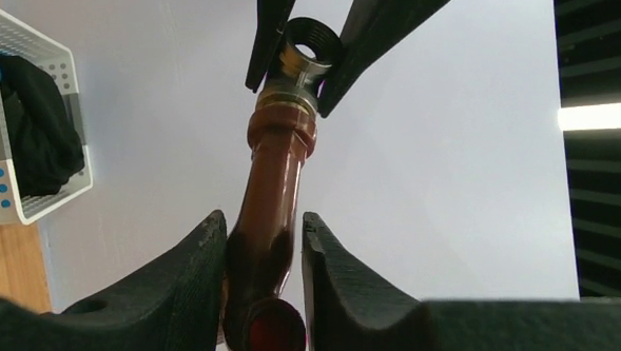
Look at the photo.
Find which of pixel 58,216 and the bent spout at pixel 273,177 lies farther from the camera.
[a] the bent spout at pixel 273,177 [b] pixel 58,216

b

Find which of pixel 122,116 and pixel 53,103 lies farther from the camera.
[a] pixel 53,103 [b] pixel 122,116

b

Find which of pixel 129,83 and pixel 592,70 lies farther from the camera.
[a] pixel 129,83 [b] pixel 592,70

b

How much distance separates the camera from pixel 215,64?
[a] 34.3 centimeters [b] 71.8 centimeters

b

Depth to pixel 393,97, please.
[a] 141.7 centimeters [b] 78.2 centimeters

b

